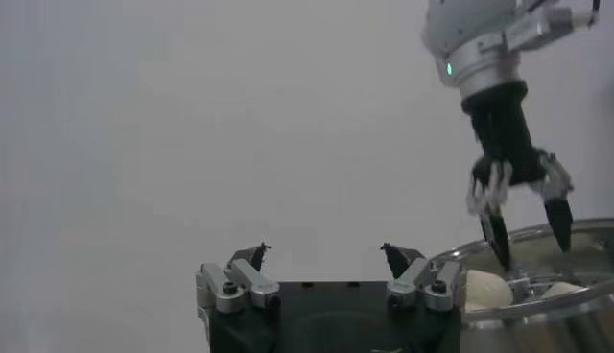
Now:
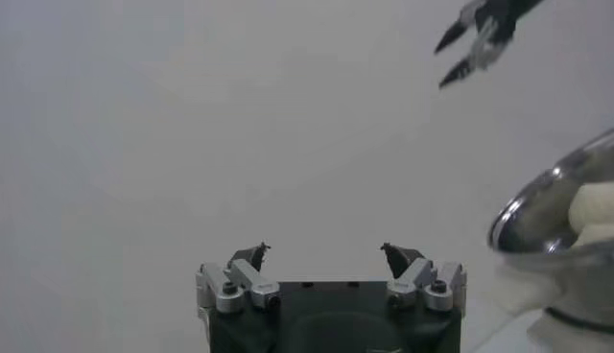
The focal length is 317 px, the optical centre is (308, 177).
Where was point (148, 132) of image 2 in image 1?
[131, 95]
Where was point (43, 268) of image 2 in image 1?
out of view
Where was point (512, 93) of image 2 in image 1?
[455, 177]
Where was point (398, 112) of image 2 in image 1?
[360, 159]
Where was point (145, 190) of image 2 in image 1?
[108, 147]
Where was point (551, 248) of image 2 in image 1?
hidden
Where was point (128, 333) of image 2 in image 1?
[38, 277]
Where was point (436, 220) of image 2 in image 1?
[360, 261]
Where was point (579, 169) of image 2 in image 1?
[474, 257]
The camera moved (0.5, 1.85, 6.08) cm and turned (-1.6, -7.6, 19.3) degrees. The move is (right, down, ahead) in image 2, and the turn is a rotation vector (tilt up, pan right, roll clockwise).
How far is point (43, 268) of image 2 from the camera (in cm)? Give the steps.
In image 1: out of view, so can't triangulate
Estimated depth ~ 63.9 cm
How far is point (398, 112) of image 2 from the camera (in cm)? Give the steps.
In image 1: (360, 159)
Lens distortion: small
Without the rotation = (360, 159) rotated by (1.6, 7.6, -19.3) degrees = (393, 126)
Shift in y = 126 - 112 = 14 px
Pixels from centre = 126 - 177 = -51 px
Depth = (focal length * move down - pixels from centre * move ahead) / shift = (317 * 1.85 - (-51) * 6.08) / 14 = (586.45 - (-310.08)) / 14 = 896.53 / 14 = 64.0 cm
